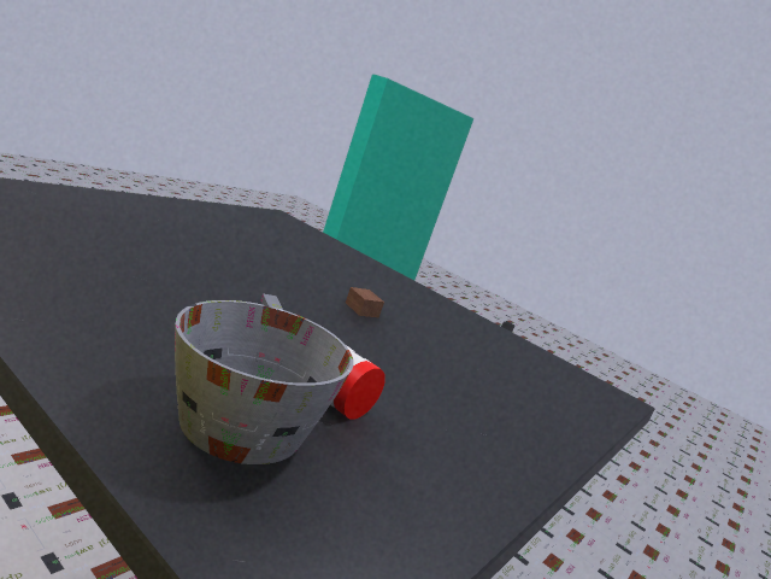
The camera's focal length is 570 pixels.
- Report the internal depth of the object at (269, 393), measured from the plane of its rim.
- 8.2 cm
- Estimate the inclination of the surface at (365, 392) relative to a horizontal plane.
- 90 degrees
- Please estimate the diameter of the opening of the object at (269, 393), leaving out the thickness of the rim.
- 14.2 cm
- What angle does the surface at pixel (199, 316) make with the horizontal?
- 80 degrees
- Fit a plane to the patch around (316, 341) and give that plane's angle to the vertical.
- 11 degrees
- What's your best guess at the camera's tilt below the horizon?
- 15 degrees
